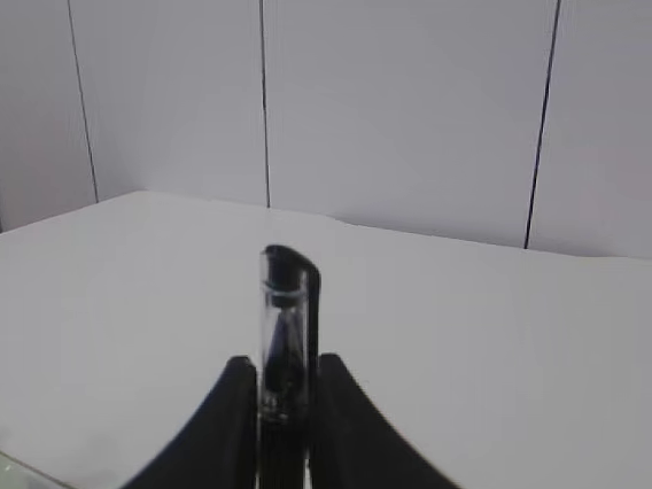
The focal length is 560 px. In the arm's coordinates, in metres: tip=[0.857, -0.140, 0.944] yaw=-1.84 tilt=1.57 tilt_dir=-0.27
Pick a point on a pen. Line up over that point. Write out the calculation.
Pen: at (285, 380)
Going straight down, the gripper lands at: (281, 371)
Gap right in the image ≈ 0.001 m
Gap up in the image ≈ -0.011 m
Image right, in the arm's axes = (cos(yaw), sin(yaw)) = (cos(-1.84), sin(-1.84)) = (-0.266, -0.964)
Image up, in the arm's axes = (-sin(yaw), cos(yaw)) = (0.964, -0.266)
Move = gap right × image right + gap up × image up = 0.001 × (-0.266, -0.964) + (-0.011) × (0.964, -0.266) = (-0.011, 0.002) m
Target = tip + move = (0.857, -0.140) + (-0.011, 0.002) = (0.846, -0.138) m
Distance to move = √((-0.011)² + 0.002²) = 0.011 m
Lined up to begin with (within 0.02 m)? 0.011 < 0.02, so yes
